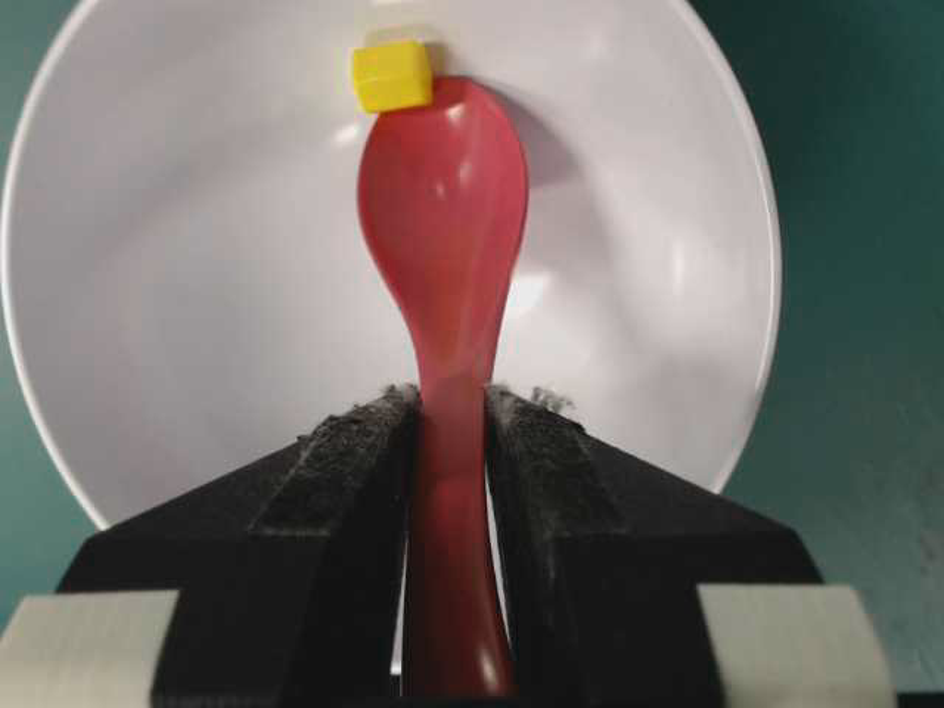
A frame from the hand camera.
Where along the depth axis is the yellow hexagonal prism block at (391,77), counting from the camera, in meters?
I'd estimate 0.191 meters.

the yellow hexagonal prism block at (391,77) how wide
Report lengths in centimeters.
I'd put it at 1.7 centimeters.

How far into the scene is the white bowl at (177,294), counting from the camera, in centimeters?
I'd say 22.1 centimeters.

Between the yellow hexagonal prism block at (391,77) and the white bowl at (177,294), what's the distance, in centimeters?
Looks like 7.3 centimeters.

